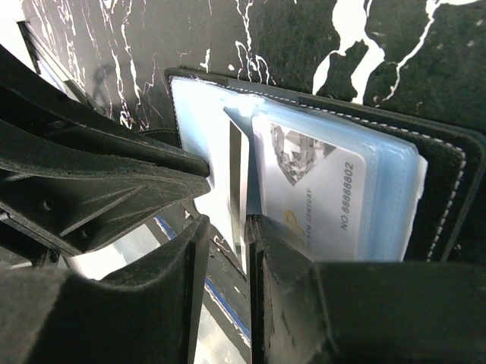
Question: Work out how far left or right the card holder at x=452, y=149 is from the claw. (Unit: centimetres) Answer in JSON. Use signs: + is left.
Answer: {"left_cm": -6.2}

